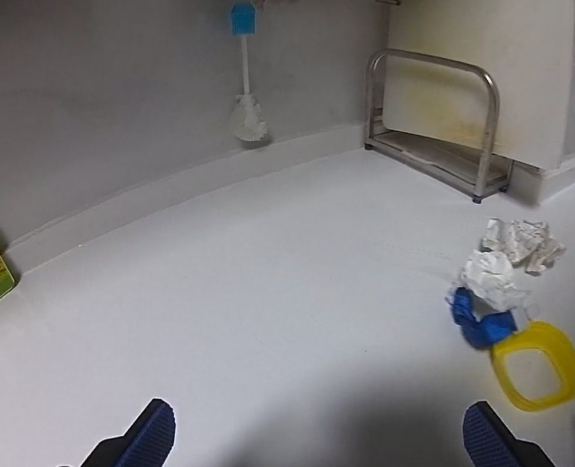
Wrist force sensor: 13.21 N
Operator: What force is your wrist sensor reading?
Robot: 13.21 N
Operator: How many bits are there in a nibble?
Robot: Four
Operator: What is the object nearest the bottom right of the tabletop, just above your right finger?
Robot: A yellow ring-shaped object
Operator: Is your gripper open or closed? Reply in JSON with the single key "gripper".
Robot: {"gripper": "open"}
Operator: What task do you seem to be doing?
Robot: Possibly clearing items off the counter
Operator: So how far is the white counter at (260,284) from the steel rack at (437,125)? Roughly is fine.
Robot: 315 millimeters
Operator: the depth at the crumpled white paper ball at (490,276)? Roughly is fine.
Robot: 254 millimeters
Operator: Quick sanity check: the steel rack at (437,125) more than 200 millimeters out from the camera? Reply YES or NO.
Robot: YES
